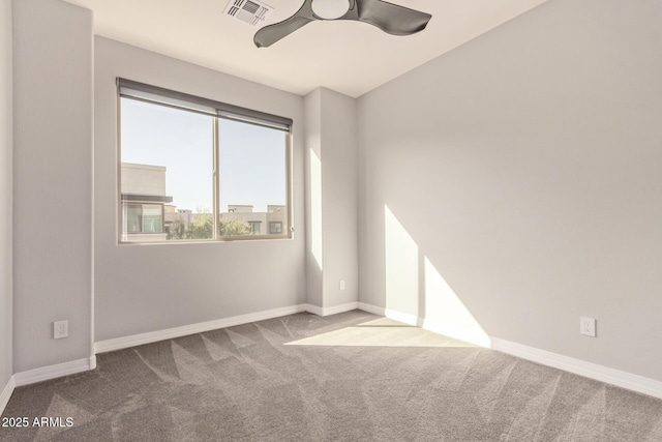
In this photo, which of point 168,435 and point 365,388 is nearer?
point 168,435

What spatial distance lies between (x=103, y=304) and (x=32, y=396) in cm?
81

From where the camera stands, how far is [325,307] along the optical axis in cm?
378

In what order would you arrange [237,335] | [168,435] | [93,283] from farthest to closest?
[237,335] > [93,283] > [168,435]

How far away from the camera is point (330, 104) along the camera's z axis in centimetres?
390

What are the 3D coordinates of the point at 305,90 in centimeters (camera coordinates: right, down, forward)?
(-30, -152, 391)

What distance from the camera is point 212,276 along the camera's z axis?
3312mm

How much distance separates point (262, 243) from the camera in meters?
3.67

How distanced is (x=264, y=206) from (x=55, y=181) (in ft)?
6.18

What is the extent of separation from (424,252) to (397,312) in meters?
0.76

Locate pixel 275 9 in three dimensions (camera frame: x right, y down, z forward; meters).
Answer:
(-0.41, -1.57, 2.48)

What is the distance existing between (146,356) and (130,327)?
38cm

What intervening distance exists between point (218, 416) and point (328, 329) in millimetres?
1585

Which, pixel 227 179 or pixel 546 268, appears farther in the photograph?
pixel 227 179

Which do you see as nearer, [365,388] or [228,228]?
[365,388]

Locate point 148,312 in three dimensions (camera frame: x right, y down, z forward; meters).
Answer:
(-1.61, 0.80, 2.94)

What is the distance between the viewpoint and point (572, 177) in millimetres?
2311

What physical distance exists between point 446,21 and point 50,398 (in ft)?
12.3

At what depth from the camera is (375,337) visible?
305cm

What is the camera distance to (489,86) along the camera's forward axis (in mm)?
2789

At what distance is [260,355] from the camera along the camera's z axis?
2.64 meters

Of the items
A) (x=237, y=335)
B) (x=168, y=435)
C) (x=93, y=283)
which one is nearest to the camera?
(x=168, y=435)

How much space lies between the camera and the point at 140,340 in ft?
9.47
